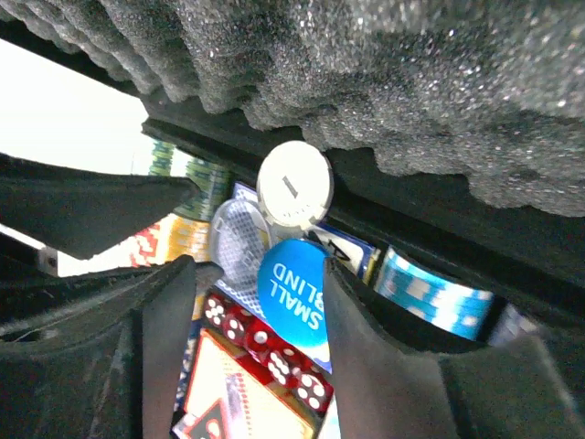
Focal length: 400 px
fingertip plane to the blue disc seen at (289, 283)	13 millimetres
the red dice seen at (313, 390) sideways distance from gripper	26 millimetres to the right
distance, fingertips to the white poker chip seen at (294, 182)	42 millimetres
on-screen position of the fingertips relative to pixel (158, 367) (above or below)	above
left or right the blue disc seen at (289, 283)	right
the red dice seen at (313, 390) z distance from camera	192 millimetres
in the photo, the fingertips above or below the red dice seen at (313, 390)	above
